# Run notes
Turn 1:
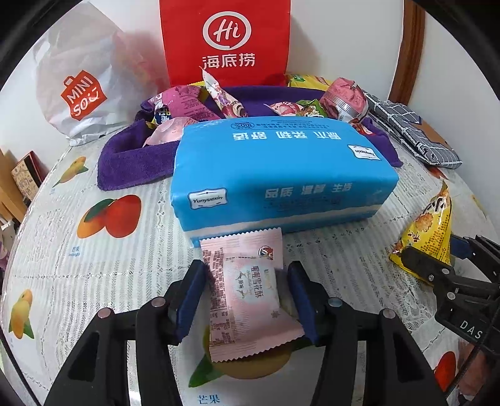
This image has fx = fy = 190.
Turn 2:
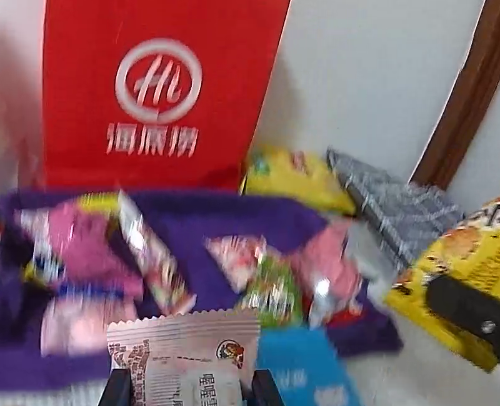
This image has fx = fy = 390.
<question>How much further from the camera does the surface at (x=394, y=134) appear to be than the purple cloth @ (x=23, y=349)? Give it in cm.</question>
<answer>47.3</answer>
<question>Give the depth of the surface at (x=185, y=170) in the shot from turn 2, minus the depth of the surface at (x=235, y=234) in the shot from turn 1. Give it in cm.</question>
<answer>30.1</answer>
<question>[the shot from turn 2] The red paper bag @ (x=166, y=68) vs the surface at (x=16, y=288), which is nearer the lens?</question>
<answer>surface at (x=16, y=288)</answer>
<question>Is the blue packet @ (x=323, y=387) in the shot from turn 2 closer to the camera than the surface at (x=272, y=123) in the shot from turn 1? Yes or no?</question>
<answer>No.</answer>
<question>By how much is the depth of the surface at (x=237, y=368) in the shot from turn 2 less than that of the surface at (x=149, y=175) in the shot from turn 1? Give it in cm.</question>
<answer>6.1</answer>
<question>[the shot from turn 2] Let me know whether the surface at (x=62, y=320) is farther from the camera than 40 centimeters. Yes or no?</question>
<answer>No.</answer>
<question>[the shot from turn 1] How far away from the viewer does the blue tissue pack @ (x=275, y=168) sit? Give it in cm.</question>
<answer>9.8</answer>
